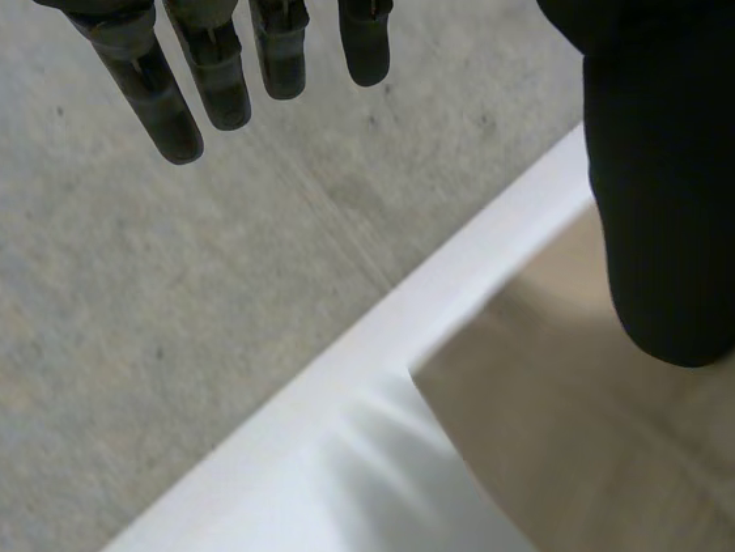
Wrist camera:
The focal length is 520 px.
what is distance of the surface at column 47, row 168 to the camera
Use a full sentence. The surface at column 47, row 168 has a depth from the camera of 44.7cm.
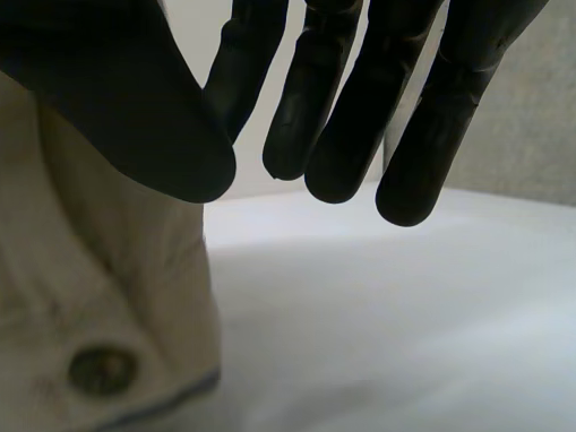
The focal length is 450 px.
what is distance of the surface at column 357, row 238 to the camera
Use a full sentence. The surface at column 357, row 238 has a depth from the camera of 49.5cm.
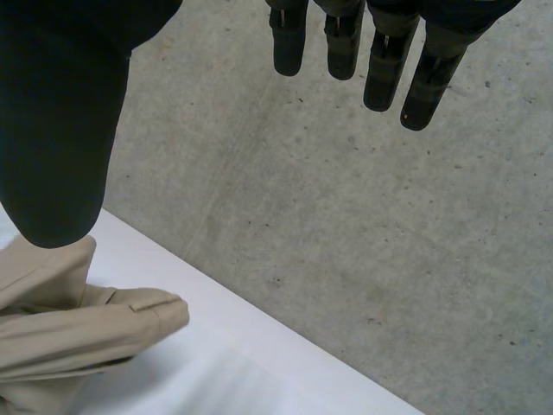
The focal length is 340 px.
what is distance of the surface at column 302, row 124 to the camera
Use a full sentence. The surface at column 302, row 124 has a depth from the camera of 68.7cm.
